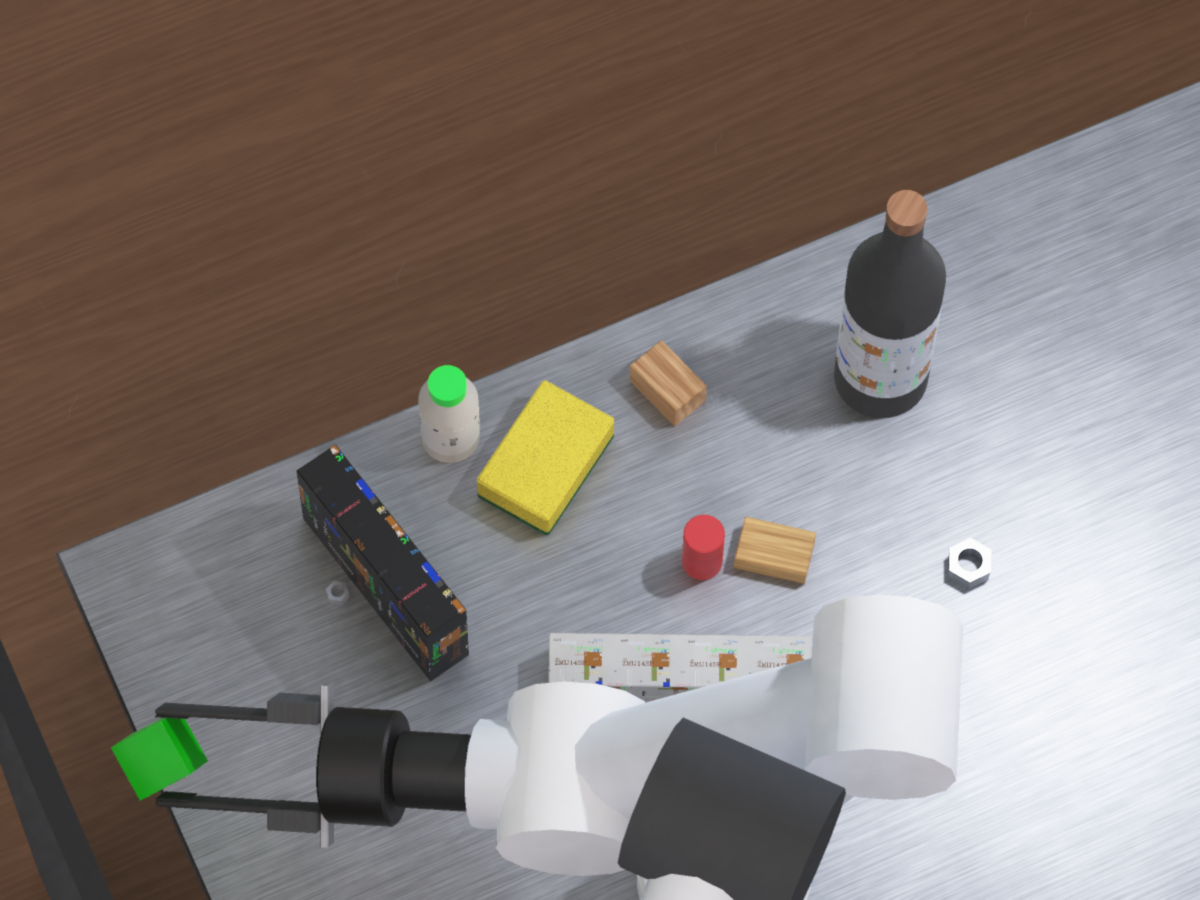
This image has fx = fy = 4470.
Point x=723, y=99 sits 4.50 m from the camera.
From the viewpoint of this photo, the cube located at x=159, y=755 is 3.22 m away.
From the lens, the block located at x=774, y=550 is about 3.51 m away.
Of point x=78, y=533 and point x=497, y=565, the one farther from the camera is point x=78, y=533.
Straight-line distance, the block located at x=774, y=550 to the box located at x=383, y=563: 0.32 m.
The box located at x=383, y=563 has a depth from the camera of 3.41 m.
